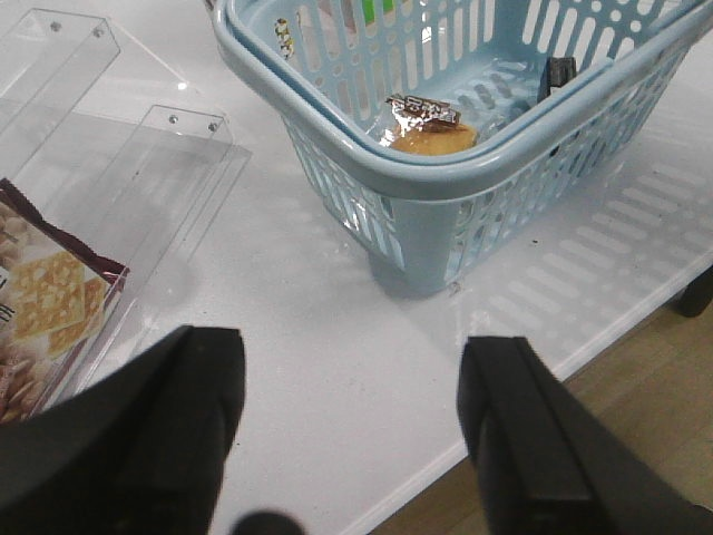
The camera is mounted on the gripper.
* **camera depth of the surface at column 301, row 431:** 14.9 inches
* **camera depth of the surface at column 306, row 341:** 16.3 inches
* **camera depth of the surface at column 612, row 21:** 17.7 inches
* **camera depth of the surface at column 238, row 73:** 12.9 inches
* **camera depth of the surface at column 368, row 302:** 16.8 inches
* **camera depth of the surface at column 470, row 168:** 9.9 inches
